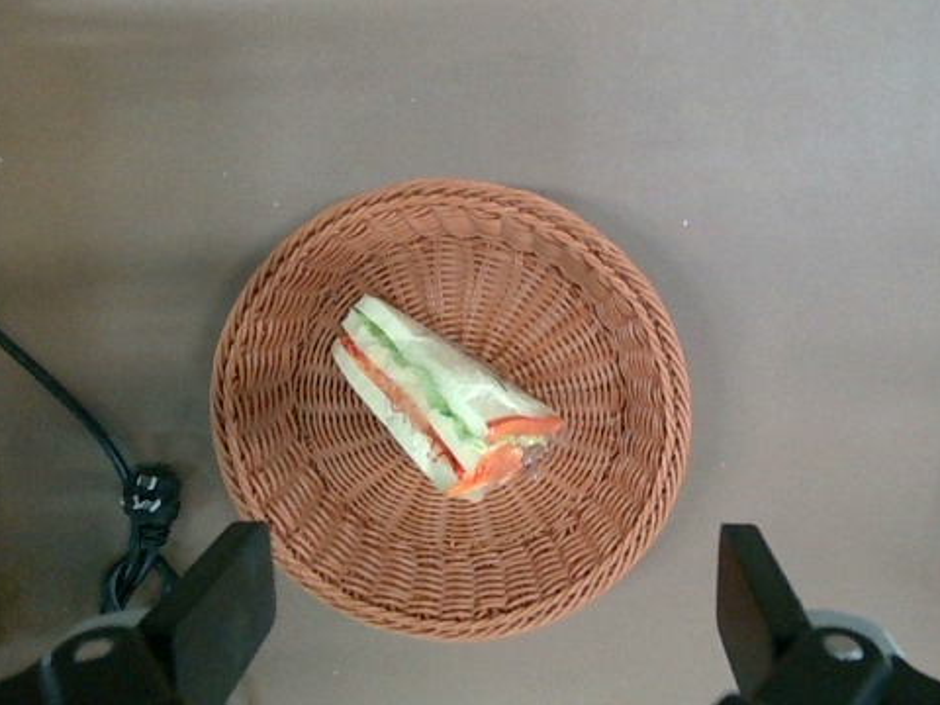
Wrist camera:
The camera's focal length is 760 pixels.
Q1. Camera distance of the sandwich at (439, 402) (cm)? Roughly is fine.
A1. 42 centimeters

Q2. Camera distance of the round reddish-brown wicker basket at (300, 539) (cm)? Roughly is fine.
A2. 49 centimeters

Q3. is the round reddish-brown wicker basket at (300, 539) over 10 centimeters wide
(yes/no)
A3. yes

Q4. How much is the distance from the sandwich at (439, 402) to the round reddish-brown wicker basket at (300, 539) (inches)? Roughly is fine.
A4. 6 inches

